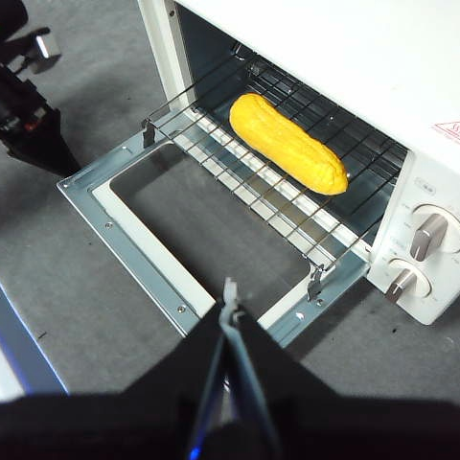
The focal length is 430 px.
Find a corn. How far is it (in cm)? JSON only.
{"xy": [288, 143], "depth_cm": 37.1}
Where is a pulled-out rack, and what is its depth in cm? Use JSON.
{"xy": [249, 188], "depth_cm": 45.3}
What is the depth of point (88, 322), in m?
0.42
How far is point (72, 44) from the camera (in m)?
0.65
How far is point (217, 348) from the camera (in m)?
0.10
